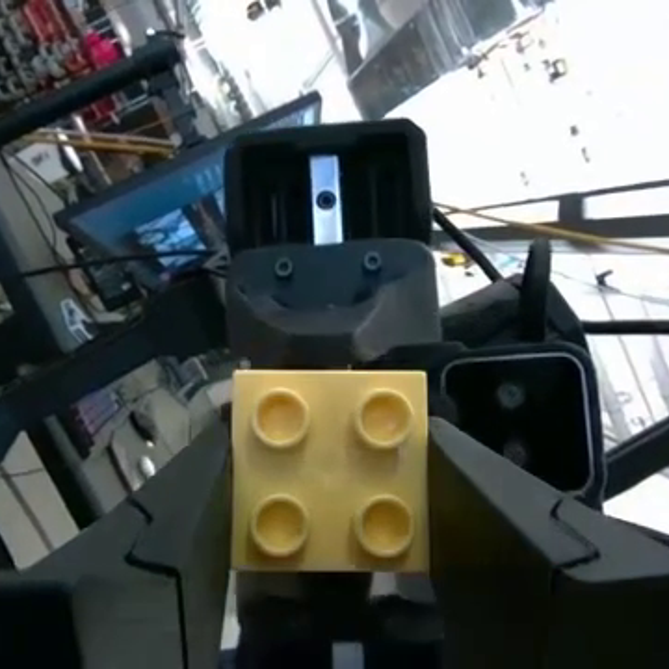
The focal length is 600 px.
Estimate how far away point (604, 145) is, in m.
2.159
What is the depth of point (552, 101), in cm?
241.7
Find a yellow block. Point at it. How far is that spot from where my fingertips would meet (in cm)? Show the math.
Where the fingertips would meet: at (326, 445), depth ≈ 11.0 cm
Yellow block: at (329, 426), depth ≈ 9.6 cm
Ahead = object depth − fingertip depth = 9.6 − 11.0 = -1.4 cm
Right of the fingertips ≈ -0.1 cm
Down from the fingertips ≈ -0.5 cm
Straight-line distance = √(ahead² + right² + down²) = √((-1.4)² + (-0.1)² + (-0.5)²) = 1.5 cm
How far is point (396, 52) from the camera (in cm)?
320.4
